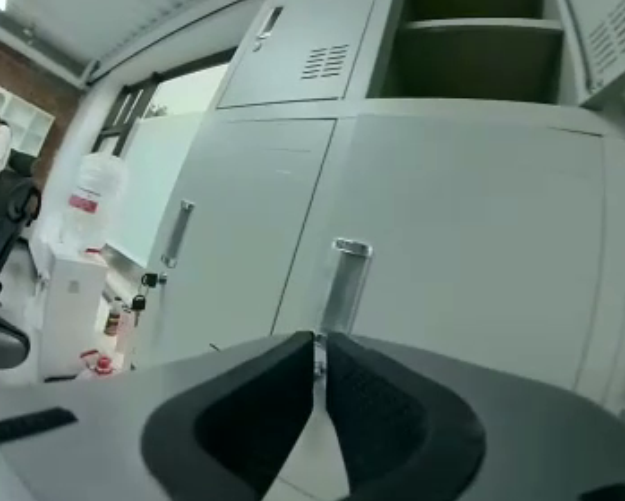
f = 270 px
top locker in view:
true
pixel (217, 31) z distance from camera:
164 cm
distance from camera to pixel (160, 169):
197 cm
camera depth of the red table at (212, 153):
not in this picture
